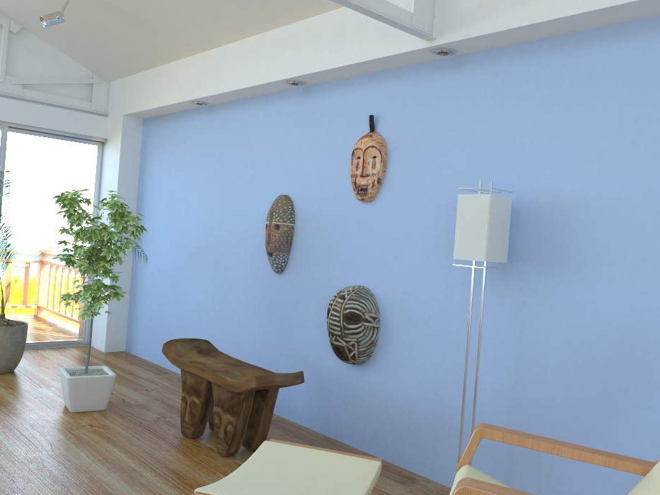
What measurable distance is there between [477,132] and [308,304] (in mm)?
1566

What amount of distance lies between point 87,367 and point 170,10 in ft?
8.14

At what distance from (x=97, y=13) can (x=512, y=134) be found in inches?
135

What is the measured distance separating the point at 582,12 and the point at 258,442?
2637 mm

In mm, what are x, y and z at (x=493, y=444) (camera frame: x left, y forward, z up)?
(-776, 3011, -933)

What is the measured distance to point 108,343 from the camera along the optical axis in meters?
5.85

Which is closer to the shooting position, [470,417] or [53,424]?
[470,417]

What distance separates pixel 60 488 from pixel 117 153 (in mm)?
3685

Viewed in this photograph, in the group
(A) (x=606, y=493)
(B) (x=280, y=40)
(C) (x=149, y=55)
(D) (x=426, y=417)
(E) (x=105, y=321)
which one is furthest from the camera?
(E) (x=105, y=321)

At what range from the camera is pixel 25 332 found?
15.9 feet

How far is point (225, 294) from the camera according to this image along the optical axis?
15.6 ft

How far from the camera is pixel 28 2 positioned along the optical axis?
5035mm

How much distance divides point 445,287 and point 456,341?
0.28 metres

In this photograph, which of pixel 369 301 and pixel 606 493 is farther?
pixel 369 301

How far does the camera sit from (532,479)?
9.37 feet

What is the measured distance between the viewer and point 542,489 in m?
2.82

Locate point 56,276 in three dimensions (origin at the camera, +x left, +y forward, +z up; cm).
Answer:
(256, 591, -27)

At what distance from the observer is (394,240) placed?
353 cm

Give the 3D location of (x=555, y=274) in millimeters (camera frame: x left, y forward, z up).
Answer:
(-1006, 2819, -122)

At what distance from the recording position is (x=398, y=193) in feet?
11.6

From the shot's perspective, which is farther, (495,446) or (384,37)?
(384,37)

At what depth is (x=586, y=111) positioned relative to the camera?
2.75 metres

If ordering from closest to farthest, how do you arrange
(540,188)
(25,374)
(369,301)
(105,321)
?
(540,188)
(369,301)
(25,374)
(105,321)
